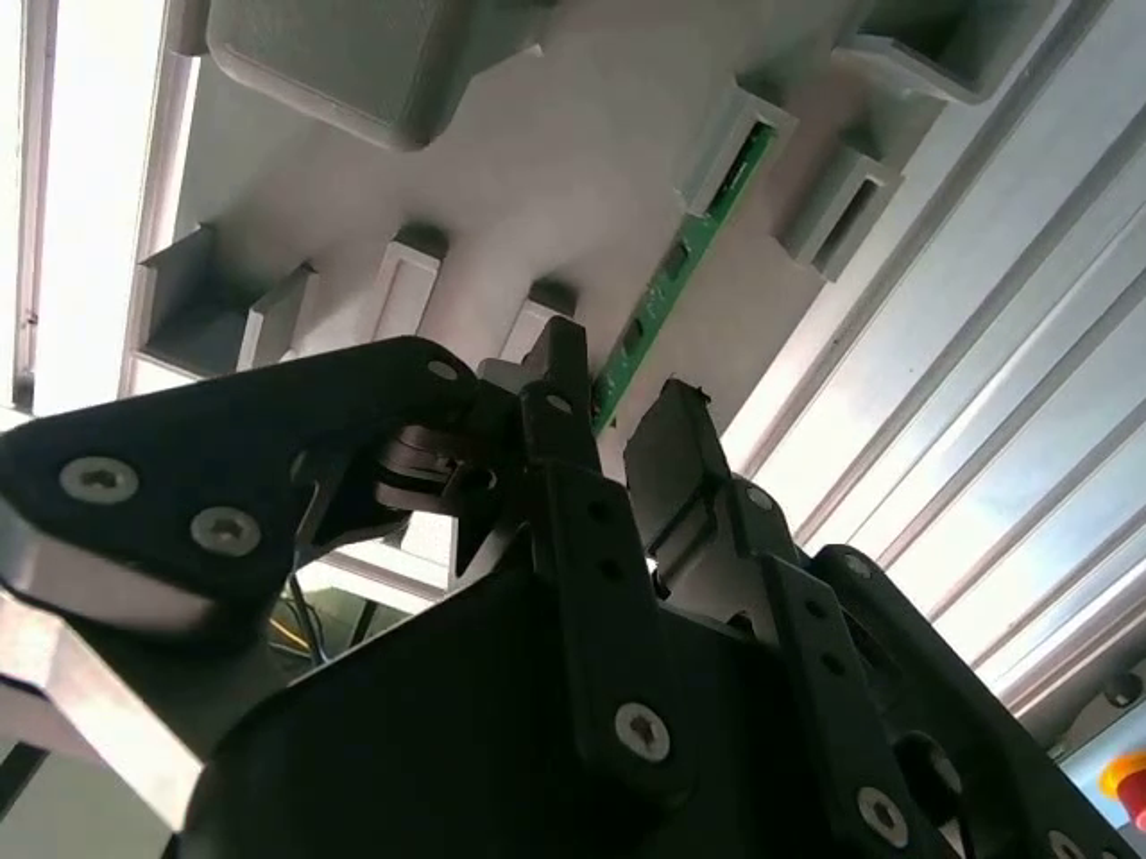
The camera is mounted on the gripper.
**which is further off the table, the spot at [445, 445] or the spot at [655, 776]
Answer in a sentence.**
The spot at [655, 776] is higher.

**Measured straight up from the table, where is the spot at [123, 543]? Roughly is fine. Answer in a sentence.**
It's 7 in up.

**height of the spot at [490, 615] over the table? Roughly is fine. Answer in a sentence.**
It's 7 in up.

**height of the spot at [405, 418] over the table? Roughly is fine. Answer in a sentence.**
It's 6 in up.

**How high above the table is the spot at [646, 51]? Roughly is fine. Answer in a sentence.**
Its height is 0 in.

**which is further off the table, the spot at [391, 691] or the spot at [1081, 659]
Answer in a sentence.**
It's the spot at [391, 691].

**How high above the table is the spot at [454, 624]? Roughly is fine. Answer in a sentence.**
Its height is 7 in.

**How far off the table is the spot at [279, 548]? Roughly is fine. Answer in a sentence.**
Its height is 7 in.

